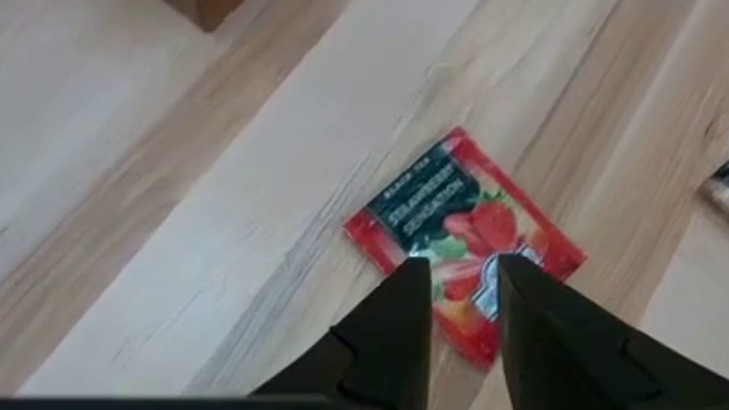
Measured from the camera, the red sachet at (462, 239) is 9 inches away.
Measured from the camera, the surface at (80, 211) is 9 inches away.
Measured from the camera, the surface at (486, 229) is 9 inches away.
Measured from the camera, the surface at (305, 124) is 10 inches away.
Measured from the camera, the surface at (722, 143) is 10 inches away.
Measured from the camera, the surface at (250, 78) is 10 inches away.
